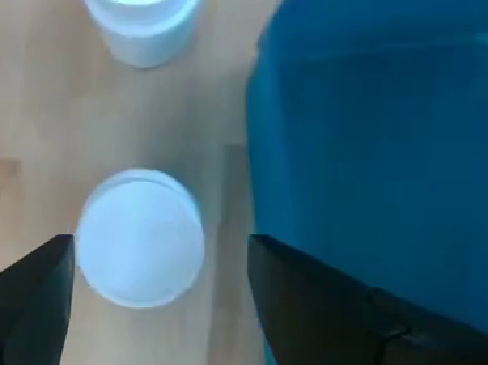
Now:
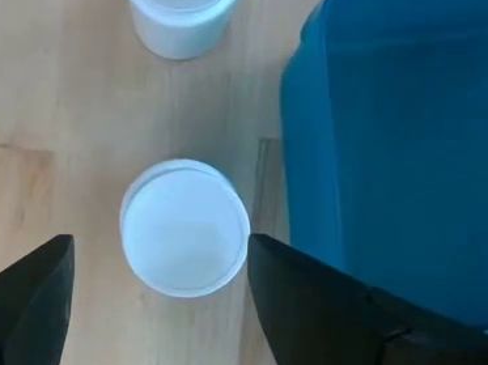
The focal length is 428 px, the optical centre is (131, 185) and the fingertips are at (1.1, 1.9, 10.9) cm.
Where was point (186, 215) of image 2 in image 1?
[139, 226]
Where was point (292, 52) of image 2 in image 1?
[250, 61]
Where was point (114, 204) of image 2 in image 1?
[75, 213]
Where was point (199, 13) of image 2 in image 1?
[159, 23]
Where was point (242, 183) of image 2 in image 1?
[204, 190]
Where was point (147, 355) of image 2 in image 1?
[110, 364]
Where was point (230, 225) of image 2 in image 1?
[187, 236]
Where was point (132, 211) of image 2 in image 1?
[88, 222]
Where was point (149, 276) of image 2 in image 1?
[105, 287]
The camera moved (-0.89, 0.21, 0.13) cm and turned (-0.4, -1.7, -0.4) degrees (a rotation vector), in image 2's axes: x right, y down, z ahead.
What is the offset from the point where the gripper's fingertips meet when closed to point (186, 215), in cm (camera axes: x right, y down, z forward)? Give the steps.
Same point in image 1: (139, 226)
Lens distortion: small
With the camera's turn undone = (139, 226) rotated by (0.4, 1.7, 0.4) degrees = (151, 223)
Disparity in x = 151 - 186 = -35 px
Pixels from centre = 151 - 131 = 20 px
Depth = (focal length * move right - pixels from centre * move ahead) / disparity = (428 * (-0.89) - 20 * 0.13) / (-35) = (-380.92 - 2.6) / (-35) = -383.52 / (-35) = 11.0 cm
Right of the camera = (x - centre x) * depth / focal length = (186 - 131) * 11.0 / 428 = 1.4 cm
Down from the camera = (y - centre y) * depth / focal length = (215 - 185) * 11.0 / 428 = 0.8 cm
Offset = (right, down, depth) - fingertips = (1.4, 0.8, 11.0) - (1.1, 1.9, 10.9) = (0.3, -1.1, 0.1) cm
Is that point where the fingertips would close? yes
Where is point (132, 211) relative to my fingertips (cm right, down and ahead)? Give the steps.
Same point in image 1: (88, 222)
Lens distortion: small
With the camera's turn undone = (88, 222) rotated by (0.4, 1.7, 0.4) degrees = (101, 219)
Disparity in x = 101 - 132 = -31 px
Pixels from centre = 101 - 131 = -30 px
Depth = (focal length * move right - pixels from centre * move ahead) / disparity = (428 * (-0.89) - (-30) * 0.13) / (-31) = (-380.92 - (-3.9)) / (-31) = -377.02 / (-31) = 12.2 cm
Right of the camera = (x - centre x) * depth / focal length = (132 - 131) * 12.2 / 428 = 0.0 cm
Down from the camera = (y - centre y) * depth / focal length = (211 - 185) * 12.2 / 428 = 0.7 cm
Offset = (right, down, depth) - fingertips = (0.0, 0.7, 12.2) - (1.1, 1.9, 10.9) = (-1.1, -1.2, 1.3) cm
Is that point where the fingertips would close? no
